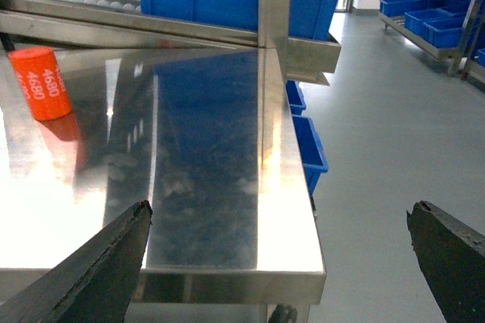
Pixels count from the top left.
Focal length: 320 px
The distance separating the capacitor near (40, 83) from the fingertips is 40cm.
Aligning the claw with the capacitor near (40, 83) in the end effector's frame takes 27cm left and 7cm down.
